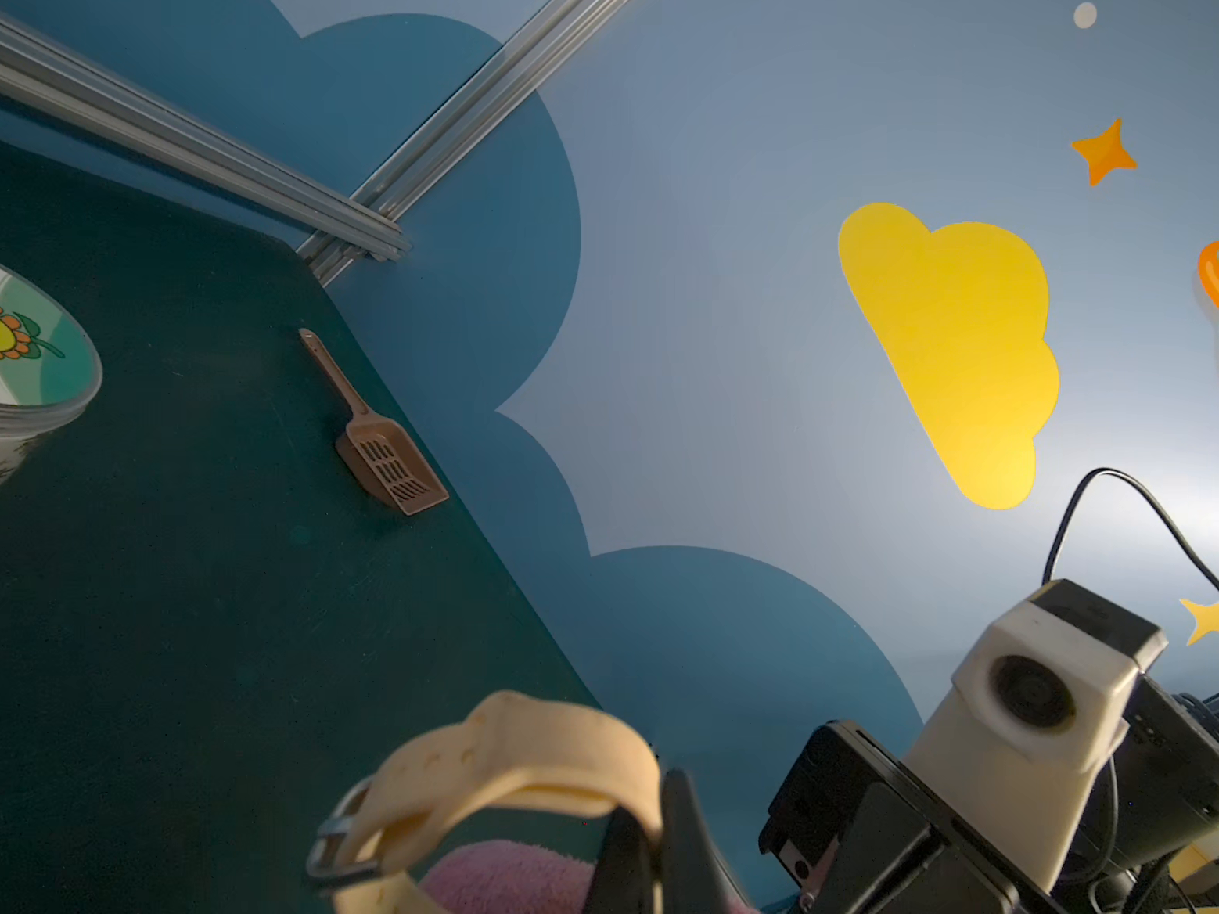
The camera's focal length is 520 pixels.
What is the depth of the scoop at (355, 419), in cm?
47.8
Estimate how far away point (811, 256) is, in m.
0.566
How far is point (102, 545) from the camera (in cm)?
28.3
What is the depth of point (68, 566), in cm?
26.7
